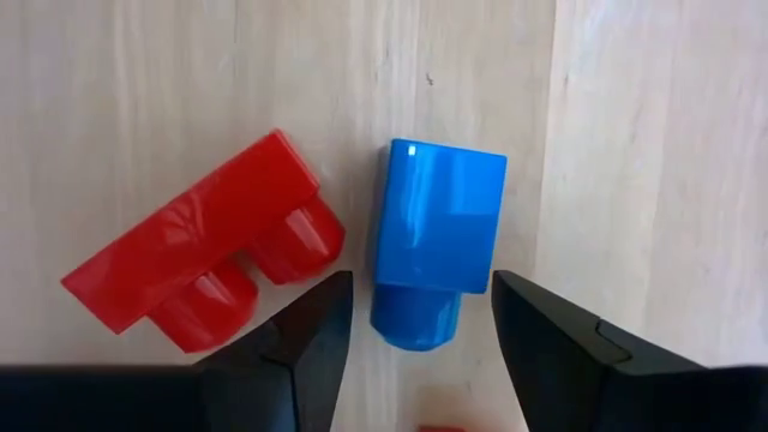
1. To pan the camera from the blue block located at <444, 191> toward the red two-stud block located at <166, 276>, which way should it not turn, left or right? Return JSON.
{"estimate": "right"}
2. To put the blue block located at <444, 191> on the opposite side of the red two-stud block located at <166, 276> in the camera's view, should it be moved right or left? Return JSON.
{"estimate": "left"}
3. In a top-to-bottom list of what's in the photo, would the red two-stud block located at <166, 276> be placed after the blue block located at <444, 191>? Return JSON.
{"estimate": "yes"}
